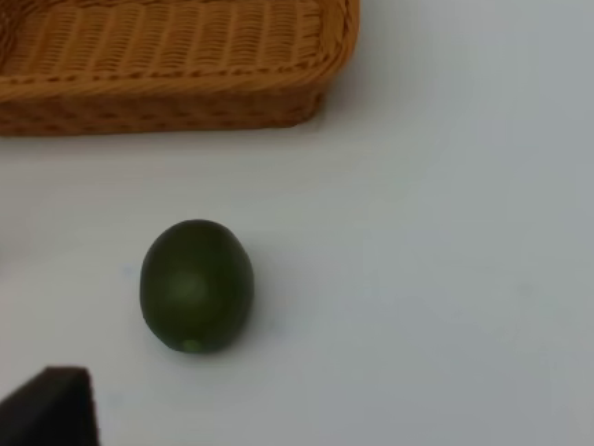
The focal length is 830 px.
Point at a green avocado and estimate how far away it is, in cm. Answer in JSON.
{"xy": [195, 284], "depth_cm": 40.9}
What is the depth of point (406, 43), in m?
0.603
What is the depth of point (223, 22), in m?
0.637
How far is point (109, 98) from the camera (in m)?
0.506
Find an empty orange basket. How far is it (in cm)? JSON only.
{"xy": [145, 26], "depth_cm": 64.2}
